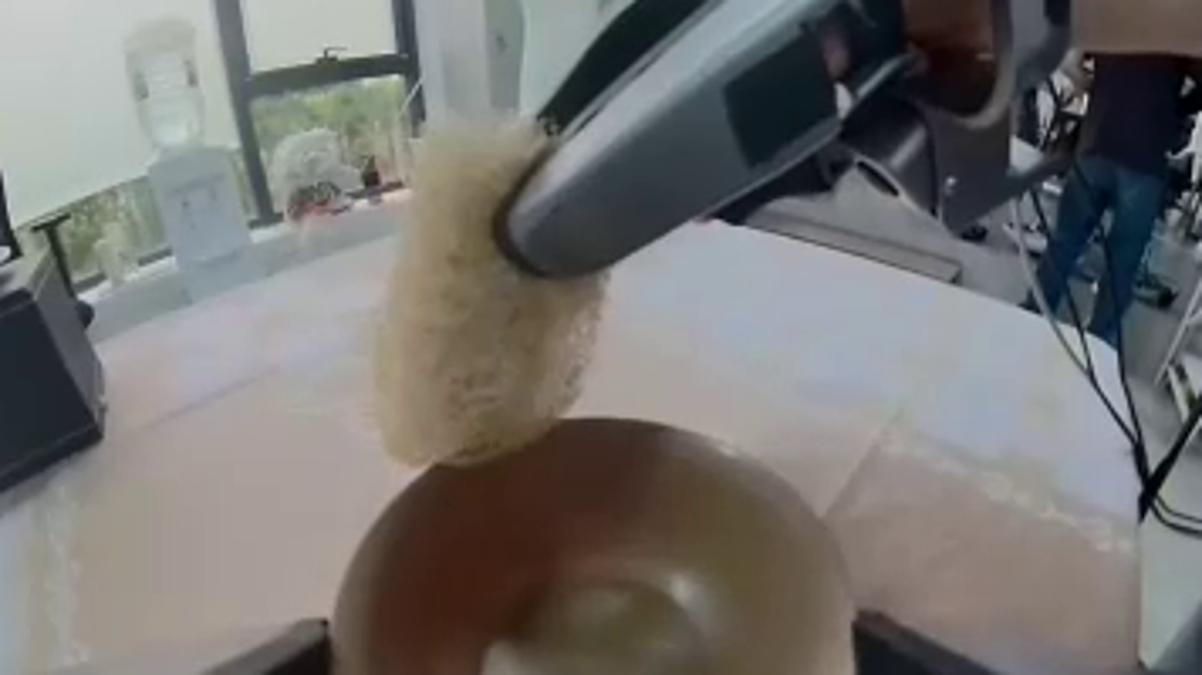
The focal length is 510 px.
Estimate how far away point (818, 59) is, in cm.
8.3
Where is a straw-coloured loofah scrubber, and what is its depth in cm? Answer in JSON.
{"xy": [481, 325], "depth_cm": 11.6}
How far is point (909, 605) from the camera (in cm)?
14.1
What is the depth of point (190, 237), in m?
1.505
